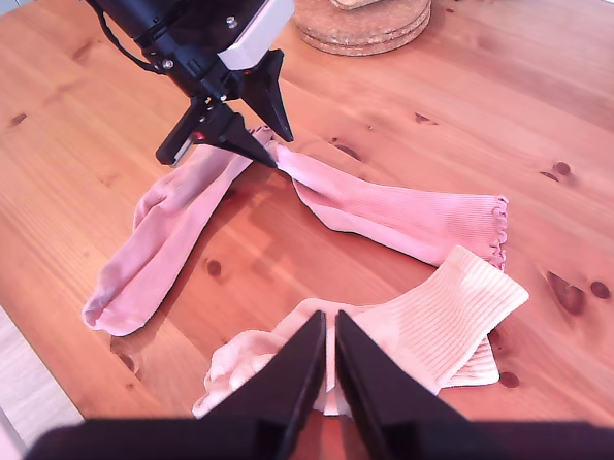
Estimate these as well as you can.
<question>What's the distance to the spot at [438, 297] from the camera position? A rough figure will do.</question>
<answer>Close to 14 inches.</answer>
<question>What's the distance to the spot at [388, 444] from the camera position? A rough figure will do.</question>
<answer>Close to 3 inches.</answer>
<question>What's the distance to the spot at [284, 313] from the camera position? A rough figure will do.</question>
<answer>Close to 15 inches.</answer>
